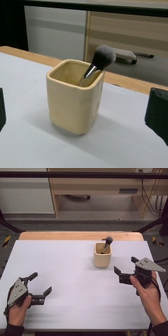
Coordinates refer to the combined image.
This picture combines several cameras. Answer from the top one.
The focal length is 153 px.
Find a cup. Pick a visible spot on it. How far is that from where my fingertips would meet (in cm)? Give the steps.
Where the fingertips would meet: pixel (74, 92), depth ≈ 11.2 cm
Cup: pixel (75, 96), depth ≈ 22.3 cm
Ahead = object depth − fingertip depth = 22.3 − 11.2 = 11.1 cm
Right of the fingertips ≈ 1.0 cm
Down from the fingertips ≈ 1.2 cm
Straight-line distance = √(ahead² + right² + down²) = √(11.1² + 1.0² + 1.2²) = 11.2 cm
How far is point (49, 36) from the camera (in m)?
1.720
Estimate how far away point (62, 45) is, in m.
1.680
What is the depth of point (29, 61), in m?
0.536
